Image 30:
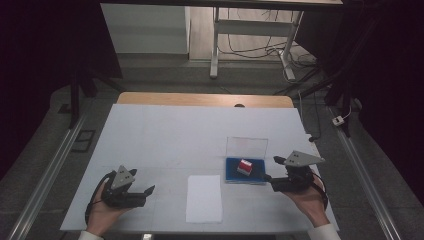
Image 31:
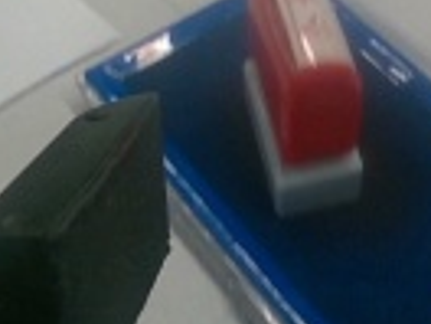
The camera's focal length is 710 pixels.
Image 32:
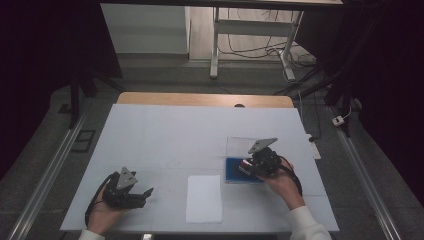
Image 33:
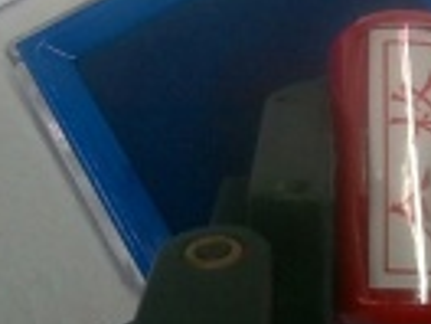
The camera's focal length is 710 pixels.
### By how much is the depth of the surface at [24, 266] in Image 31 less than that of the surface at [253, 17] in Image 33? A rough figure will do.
68 mm

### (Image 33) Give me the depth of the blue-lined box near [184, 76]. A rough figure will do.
approx. 139 mm

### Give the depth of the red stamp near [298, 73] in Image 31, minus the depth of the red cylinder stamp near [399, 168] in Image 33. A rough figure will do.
65 mm

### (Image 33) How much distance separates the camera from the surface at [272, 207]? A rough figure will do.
approx. 77 mm

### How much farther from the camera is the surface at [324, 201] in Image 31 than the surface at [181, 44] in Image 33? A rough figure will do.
50 mm

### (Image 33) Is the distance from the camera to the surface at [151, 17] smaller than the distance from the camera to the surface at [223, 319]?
no

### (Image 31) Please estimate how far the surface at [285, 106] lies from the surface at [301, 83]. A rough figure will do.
approx. 10 mm

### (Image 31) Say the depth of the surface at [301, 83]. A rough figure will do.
approx. 155 mm

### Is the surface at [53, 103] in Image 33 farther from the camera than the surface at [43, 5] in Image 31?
no

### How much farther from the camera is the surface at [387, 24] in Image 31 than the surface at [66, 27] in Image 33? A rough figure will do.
104 mm

